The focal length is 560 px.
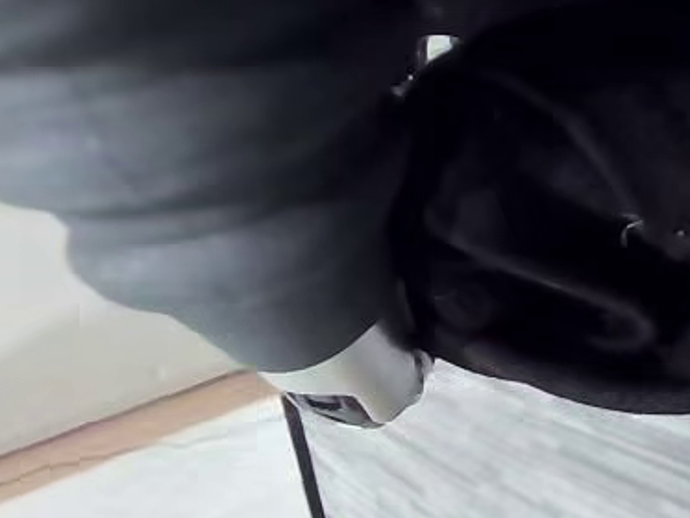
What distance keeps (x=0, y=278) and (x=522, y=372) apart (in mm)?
1892

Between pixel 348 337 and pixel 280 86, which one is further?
pixel 348 337

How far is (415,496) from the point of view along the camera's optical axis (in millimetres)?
1611

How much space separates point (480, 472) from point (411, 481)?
0.40 meters

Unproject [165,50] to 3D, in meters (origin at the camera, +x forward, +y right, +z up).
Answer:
(0.045, -0.013, 0.015)

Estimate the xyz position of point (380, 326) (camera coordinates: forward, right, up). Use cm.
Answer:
(7.8, 0.5, -0.9)

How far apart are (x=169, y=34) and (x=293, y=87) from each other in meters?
0.01

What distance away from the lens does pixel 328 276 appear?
6.3 cm

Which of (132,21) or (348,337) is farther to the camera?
(348,337)

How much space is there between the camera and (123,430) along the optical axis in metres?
1.94

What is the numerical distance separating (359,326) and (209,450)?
2173 mm

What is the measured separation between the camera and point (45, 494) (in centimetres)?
177.2

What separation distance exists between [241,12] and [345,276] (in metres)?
0.03

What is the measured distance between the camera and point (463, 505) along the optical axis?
4.480 feet

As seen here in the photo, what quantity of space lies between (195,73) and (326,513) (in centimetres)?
262.0

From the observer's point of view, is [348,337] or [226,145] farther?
[348,337]

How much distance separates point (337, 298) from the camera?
6.7 cm

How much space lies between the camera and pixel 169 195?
5.3 centimetres

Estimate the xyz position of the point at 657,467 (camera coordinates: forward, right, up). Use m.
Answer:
(0.815, 0.494, -0.329)

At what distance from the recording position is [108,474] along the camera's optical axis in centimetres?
187.1

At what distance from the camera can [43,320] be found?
5.884 feet
